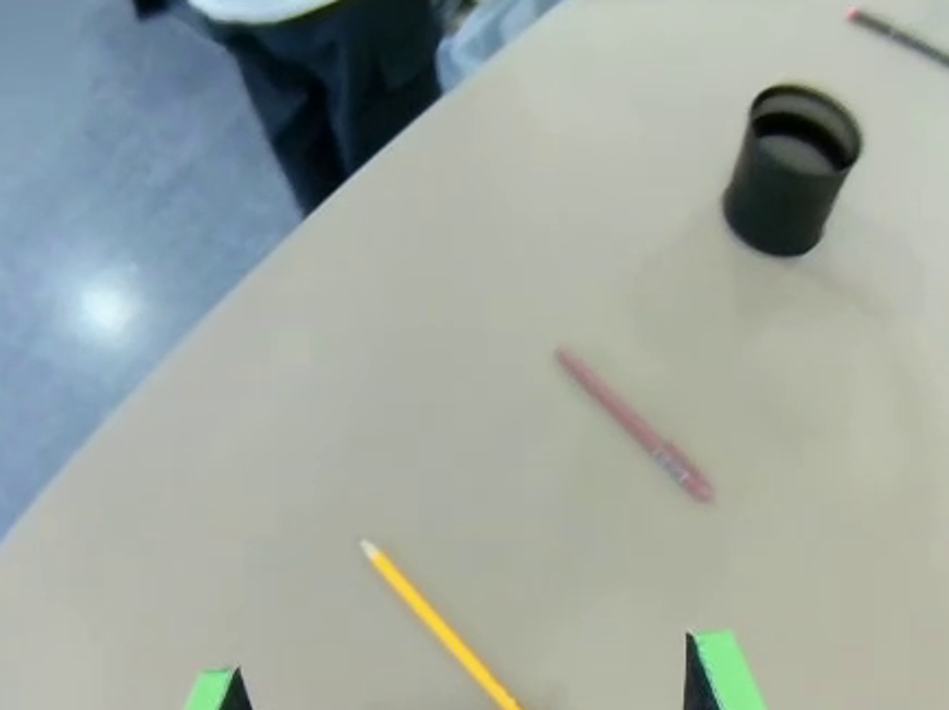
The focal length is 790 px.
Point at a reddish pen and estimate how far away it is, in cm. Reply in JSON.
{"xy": [669, 456], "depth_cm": 50.4}
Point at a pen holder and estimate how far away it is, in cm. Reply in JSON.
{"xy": [776, 215], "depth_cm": 50.3}
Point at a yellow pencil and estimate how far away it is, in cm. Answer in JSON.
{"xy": [382, 564], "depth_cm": 49.7}
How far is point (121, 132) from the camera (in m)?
1.915
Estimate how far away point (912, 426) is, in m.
0.494
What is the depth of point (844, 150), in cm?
48.1
